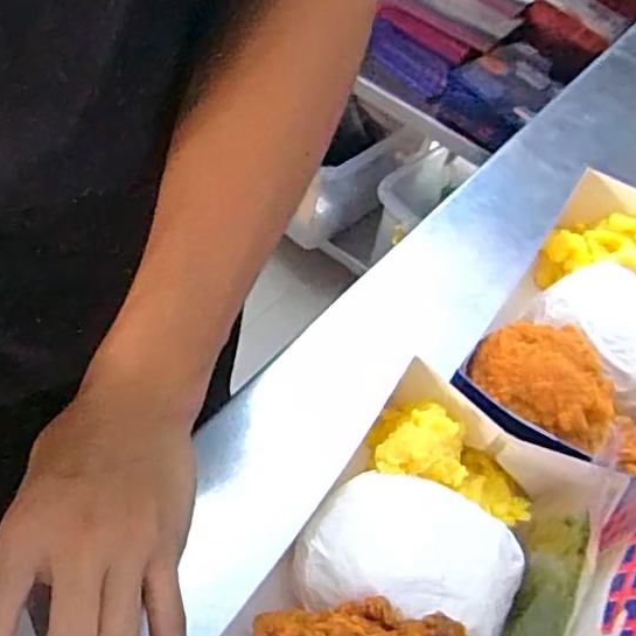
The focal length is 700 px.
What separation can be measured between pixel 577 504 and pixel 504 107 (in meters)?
0.832

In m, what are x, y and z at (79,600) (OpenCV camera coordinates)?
(-0.093, 0.110, 0.253)

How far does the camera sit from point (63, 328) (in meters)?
0.396

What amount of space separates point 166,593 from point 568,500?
0.623ft

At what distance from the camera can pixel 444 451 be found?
0.327m

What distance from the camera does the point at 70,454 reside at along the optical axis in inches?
11.62

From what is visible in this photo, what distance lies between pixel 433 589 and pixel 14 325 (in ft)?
0.870

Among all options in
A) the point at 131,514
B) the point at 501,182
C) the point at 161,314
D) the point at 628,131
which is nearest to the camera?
the point at 131,514

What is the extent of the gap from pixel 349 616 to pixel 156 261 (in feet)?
0.584

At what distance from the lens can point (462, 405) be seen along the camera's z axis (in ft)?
1.111

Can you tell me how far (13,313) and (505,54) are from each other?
96.7cm

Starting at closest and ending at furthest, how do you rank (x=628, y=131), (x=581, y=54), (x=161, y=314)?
(x=161, y=314), (x=628, y=131), (x=581, y=54)

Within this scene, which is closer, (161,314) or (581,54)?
(161,314)

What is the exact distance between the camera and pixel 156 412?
303 mm

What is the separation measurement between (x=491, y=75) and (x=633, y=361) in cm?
82.2

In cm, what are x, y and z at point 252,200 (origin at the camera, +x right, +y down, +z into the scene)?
(-3.2, -5.3, 32.2)

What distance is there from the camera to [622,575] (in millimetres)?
224

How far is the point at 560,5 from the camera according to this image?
1264 millimetres

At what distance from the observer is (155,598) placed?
0.283 metres

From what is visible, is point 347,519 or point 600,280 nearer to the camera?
point 347,519

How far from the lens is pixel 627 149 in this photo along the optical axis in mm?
968

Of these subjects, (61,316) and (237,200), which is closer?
(237,200)

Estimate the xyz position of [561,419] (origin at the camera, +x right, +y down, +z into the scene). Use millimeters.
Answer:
(110, 48, 338)
